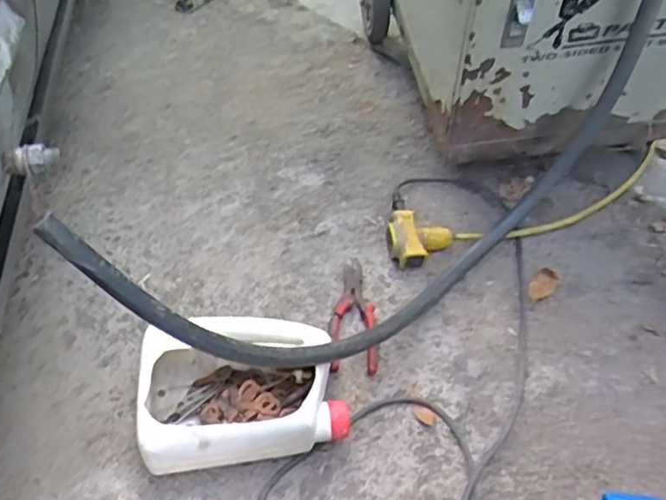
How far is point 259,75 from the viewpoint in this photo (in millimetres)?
1191

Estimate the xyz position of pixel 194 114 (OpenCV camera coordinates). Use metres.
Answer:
(-0.255, -0.249, 1.120)

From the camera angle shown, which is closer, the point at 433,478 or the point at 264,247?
the point at 433,478

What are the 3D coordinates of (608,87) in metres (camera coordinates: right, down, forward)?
(0.366, -0.218, 0.855)

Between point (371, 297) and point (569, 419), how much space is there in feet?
0.942

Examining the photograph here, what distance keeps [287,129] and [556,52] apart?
469 mm

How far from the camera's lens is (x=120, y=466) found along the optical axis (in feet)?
2.316

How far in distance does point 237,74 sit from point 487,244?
0.604 m

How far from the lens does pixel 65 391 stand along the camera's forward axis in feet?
2.492

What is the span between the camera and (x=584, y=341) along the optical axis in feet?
2.727

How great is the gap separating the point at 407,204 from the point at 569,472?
42.9 cm

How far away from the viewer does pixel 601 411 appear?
0.774 m

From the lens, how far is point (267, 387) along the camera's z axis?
743 mm

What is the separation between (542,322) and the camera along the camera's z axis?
850 millimetres

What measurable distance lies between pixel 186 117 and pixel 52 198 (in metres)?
0.284

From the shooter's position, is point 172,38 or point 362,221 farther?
point 172,38

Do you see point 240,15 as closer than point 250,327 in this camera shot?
No

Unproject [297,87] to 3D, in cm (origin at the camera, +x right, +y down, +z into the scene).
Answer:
(-6.9, -31.0, 117.5)

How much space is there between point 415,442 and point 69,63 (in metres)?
0.997

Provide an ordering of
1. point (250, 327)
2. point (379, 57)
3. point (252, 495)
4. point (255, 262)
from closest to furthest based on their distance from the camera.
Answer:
1. point (252, 495)
2. point (250, 327)
3. point (255, 262)
4. point (379, 57)

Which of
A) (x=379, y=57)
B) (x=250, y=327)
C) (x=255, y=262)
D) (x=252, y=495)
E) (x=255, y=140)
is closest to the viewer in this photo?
(x=252, y=495)

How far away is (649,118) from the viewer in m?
0.901

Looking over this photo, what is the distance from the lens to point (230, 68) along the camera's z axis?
47.91 inches
